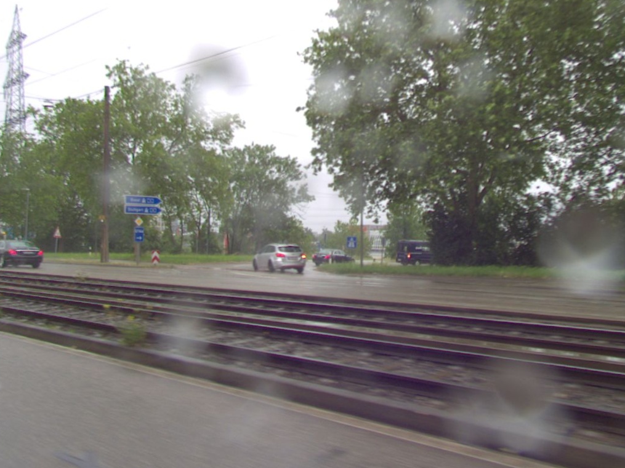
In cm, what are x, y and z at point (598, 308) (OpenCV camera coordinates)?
(658, 167, 1400)

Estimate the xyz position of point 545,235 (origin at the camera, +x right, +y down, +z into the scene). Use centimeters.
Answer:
(1164, 8, 3028)

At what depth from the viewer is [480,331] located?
10128mm

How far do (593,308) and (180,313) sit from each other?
926cm

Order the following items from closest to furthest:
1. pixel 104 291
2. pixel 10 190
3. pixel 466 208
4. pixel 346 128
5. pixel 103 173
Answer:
1. pixel 104 291
2. pixel 346 128
3. pixel 466 208
4. pixel 103 173
5. pixel 10 190

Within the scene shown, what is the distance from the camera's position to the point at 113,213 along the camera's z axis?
48150mm

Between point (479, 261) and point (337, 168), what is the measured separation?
374 inches

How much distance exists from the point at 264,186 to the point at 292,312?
64679mm

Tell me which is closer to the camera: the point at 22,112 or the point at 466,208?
the point at 466,208

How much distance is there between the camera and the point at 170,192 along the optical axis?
140 feet

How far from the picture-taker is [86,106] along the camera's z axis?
142 ft

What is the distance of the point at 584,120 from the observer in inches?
1063

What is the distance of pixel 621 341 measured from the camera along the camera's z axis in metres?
8.71

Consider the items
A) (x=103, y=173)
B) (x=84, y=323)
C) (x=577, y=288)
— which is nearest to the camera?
(x=84, y=323)

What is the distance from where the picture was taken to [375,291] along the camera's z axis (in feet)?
62.2

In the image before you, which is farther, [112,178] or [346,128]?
[112,178]

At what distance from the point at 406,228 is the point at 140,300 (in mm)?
63699

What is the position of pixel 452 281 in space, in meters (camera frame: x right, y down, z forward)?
(5.77, 1.91, 25.23)

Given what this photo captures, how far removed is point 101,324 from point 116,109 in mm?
36730

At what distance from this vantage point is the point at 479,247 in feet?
110

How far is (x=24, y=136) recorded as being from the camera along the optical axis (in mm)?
68388

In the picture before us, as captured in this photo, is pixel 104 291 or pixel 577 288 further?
pixel 577 288

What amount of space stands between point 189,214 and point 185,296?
3675cm
